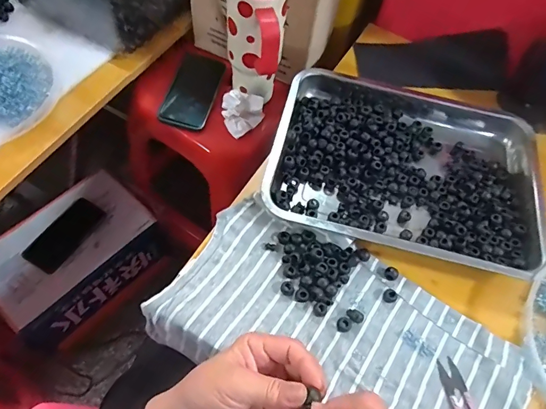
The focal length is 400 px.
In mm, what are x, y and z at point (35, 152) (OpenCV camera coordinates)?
(-342, -75, 571)

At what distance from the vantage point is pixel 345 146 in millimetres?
528

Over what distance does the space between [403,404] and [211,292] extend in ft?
0.756

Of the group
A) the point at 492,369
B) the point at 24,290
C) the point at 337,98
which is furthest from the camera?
the point at 24,290

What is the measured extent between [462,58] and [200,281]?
554mm

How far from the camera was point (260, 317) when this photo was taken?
0.438 metres

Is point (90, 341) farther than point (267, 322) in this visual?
Yes

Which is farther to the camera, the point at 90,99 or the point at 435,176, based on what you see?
the point at 90,99

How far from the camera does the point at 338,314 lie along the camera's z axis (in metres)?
0.447

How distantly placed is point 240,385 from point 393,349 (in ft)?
0.655

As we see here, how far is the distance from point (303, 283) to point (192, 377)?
16.9cm

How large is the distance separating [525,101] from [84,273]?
82.9cm

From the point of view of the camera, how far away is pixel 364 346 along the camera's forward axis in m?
0.431

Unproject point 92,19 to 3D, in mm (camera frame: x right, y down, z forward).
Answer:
(-306, -315, 674)

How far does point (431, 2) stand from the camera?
28.42 inches

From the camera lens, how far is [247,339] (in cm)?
34.3

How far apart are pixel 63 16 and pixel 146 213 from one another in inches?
15.56

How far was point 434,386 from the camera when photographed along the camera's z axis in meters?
0.417

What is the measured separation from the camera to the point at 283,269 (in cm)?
46.4

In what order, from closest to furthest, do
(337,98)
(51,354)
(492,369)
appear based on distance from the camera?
1. (492,369)
2. (337,98)
3. (51,354)

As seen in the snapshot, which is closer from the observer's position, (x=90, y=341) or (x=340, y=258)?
(x=340, y=258)

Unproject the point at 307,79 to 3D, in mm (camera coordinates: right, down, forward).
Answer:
(49, -180, 574)

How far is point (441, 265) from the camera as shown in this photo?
0.486 m
